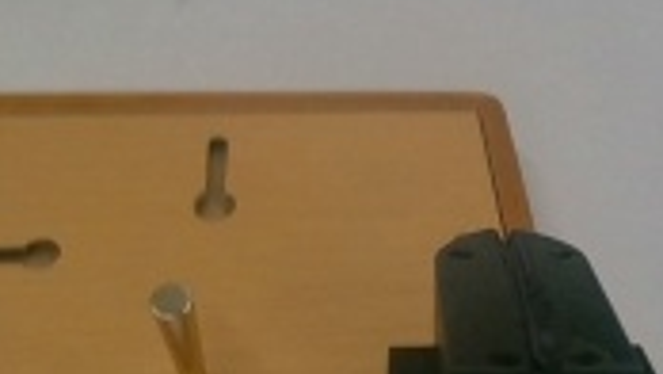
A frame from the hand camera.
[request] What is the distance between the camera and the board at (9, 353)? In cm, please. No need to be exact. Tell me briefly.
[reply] About 20 cm.
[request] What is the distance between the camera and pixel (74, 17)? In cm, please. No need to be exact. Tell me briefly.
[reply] About 31 cm.
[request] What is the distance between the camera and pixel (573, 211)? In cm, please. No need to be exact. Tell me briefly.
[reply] About 26 cm.
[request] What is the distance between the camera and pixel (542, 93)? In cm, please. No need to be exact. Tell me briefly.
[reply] About 29 cm.
